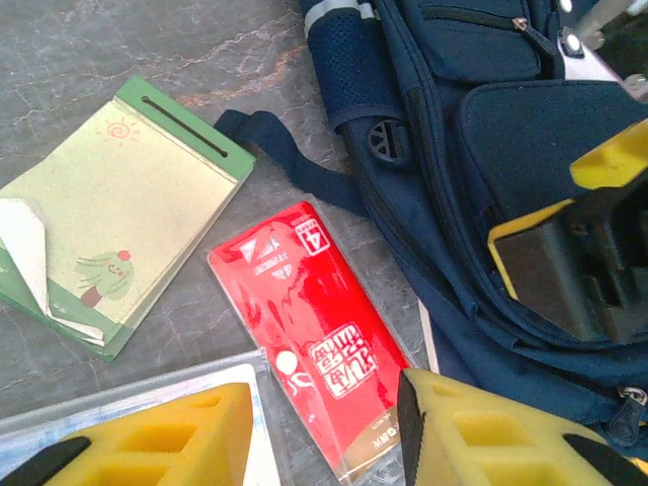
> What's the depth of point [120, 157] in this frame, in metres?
Point [120, 157] has a depth from the camera of 0.230 metres.
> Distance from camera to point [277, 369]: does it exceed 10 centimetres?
yes
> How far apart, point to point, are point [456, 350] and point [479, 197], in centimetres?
Straight-line distance, point [456, 350] to point [479, 197]: 10.2 centimetres.
